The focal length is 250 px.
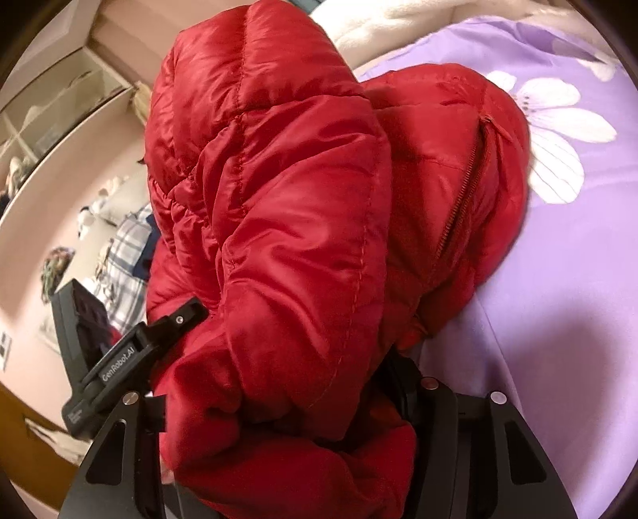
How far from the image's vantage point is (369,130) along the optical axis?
0.228ft

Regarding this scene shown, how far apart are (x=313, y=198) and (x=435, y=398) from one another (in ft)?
0.24

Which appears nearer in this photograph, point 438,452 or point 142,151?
point 438,452

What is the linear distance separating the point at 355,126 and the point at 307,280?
0.171ft

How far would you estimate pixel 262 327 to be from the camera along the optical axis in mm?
60

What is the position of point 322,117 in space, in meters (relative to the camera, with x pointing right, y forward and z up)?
(0.001, 0.067, 0.050)

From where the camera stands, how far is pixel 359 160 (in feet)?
0.22

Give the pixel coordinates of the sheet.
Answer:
[558,280]

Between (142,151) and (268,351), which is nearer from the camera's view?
(268,351)

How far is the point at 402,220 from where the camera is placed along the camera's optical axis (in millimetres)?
81

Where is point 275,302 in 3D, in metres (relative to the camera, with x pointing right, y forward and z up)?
(-0.011, 0.062, -0.007)

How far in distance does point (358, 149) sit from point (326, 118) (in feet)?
0.05

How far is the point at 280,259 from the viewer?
0.208 feet

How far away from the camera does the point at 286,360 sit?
0.192ft

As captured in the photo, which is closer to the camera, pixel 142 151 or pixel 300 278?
pixel 300 278

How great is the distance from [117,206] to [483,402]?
1.41 metres

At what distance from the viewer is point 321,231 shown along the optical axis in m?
0.06

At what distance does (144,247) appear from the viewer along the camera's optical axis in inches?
27.38
